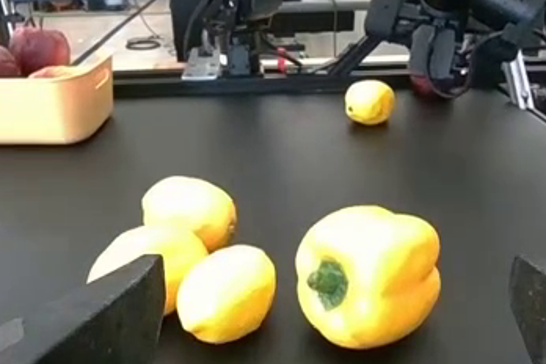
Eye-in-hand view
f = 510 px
Which side of the yellow lemon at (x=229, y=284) do I put my fingers on to slide it farther from the gripper, right or left, in the camera view?
Right
If the gripper's lateral error is its position minus the yellow lemon's, with leftward positive in the camera view, is that error positive or negative?
Negative
